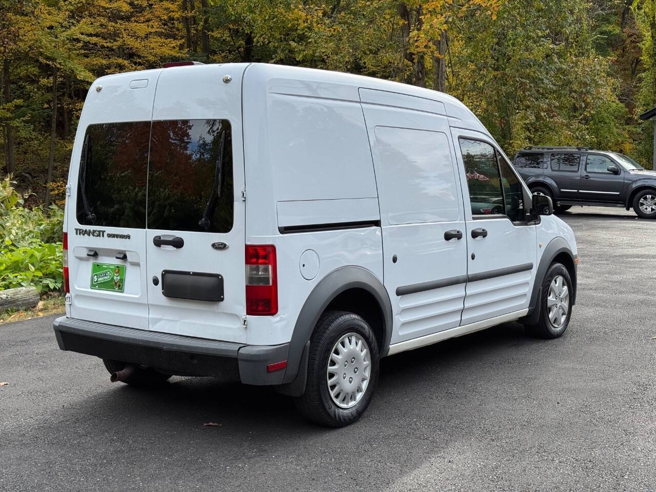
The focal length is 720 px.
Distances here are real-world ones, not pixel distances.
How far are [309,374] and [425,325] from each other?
4.23 ft

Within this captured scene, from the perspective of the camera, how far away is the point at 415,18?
19562 millimetres

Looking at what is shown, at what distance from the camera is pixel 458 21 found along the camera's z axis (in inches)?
741

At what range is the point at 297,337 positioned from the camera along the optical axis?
418cm

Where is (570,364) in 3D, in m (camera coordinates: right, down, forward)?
(2.00, 0.97, 5.96)

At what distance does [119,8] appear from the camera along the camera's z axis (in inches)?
854

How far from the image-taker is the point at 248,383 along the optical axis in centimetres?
404

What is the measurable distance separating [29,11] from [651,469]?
1990 centimetres

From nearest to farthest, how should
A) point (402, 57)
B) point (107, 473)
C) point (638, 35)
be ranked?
point (107, 473), point (402, 57), point (638, 35)

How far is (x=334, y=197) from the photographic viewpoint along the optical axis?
14.6 ft

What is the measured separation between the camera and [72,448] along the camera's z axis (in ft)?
13.9

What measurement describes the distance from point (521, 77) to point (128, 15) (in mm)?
12326

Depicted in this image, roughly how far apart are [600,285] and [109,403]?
23.0ft

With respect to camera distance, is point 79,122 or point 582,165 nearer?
point 79,122

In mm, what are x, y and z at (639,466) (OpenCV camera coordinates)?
(1669, 1180, 3871)

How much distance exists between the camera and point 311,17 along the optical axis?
18125 mm

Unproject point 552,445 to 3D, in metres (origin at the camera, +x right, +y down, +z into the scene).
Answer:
(1.30, 1.16, 4.18)

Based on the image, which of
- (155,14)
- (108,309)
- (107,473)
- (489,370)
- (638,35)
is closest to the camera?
(107,473)

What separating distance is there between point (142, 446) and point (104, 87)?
90.5 inches

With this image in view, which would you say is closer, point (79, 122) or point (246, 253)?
point (246, 253)

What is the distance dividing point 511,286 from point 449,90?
1759 centimetres

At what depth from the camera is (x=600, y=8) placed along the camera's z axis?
40.4 metres

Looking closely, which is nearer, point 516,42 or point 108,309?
point 108,309
